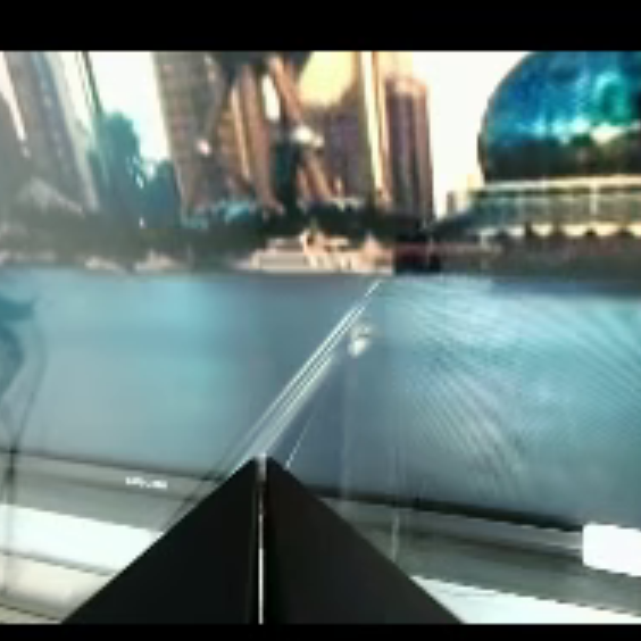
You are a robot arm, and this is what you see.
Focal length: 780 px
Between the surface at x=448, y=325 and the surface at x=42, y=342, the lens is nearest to the surface at x=448, y=325.
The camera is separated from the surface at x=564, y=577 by 375 millimeters.
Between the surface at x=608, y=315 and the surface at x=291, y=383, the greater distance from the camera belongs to the surface at x=291, y=383.
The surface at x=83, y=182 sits 384 millimeters from the camera.
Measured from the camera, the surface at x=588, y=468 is 354 millimeters away.
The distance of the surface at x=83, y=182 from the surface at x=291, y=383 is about 143 millimeters.
